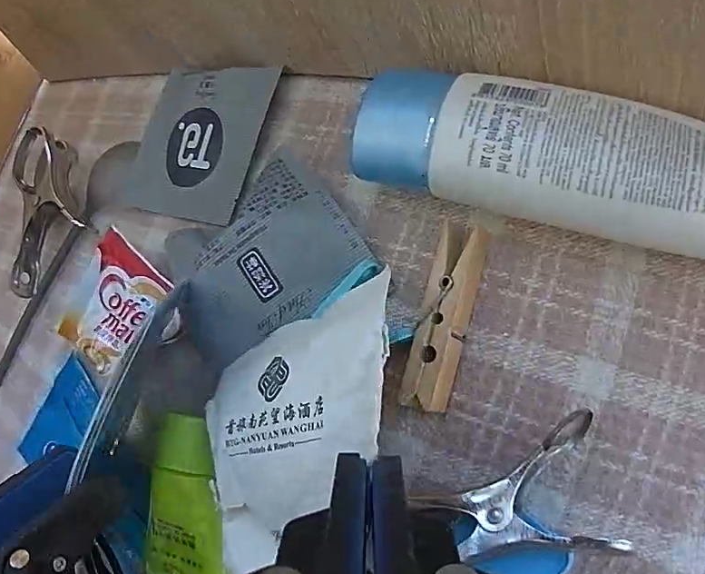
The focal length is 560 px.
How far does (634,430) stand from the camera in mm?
136

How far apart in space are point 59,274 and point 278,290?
15.0cm

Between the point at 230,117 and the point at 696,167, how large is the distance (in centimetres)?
17.7

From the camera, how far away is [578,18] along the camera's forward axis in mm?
134

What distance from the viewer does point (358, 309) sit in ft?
0.505

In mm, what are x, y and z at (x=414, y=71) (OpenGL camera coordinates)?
(20, 71, -173)

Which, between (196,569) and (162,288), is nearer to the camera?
(196,569)

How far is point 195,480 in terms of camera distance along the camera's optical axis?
168 millimetres

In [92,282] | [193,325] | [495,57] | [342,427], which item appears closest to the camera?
[342,427]

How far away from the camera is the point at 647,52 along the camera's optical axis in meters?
0.131

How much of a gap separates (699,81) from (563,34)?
4.2cm

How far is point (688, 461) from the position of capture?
12.7cm

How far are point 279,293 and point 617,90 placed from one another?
0.126 metres

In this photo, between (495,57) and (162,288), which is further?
(162,288)

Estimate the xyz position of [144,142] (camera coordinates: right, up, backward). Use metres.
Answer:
(-0.100, 0.070, -0.250)

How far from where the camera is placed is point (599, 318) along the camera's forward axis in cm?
15.0

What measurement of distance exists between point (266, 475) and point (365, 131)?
106mm

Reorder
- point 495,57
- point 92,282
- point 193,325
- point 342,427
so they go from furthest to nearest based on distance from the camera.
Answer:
point 92,282, point 193,325, point 495,57, point 342,427

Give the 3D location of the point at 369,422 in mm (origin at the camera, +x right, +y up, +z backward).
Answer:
(4, -33, -134)

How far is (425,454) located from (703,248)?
100mm

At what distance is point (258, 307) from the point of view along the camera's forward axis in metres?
0.186

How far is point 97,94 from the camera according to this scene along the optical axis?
29.5cm
